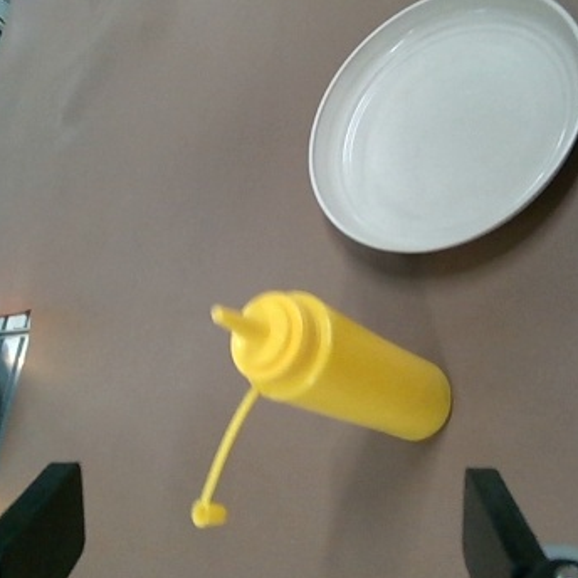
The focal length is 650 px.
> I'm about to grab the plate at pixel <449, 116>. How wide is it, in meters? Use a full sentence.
The width across the plate at pixel <449, 116> works out to 0.20 meters.
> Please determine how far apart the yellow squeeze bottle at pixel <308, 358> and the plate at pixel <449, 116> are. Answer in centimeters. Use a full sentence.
The direct distance between the yellow squeeze bottle at pixel <308, 358> and the plate at pixel <449, 116> works out to 24 centimeters.
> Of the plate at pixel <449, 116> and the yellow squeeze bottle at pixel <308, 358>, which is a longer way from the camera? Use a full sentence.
Given the plate at pixel <449, 116> and the yellow squeeze bottle at pixel <308, 358>, the farther one from the lens is the plate.
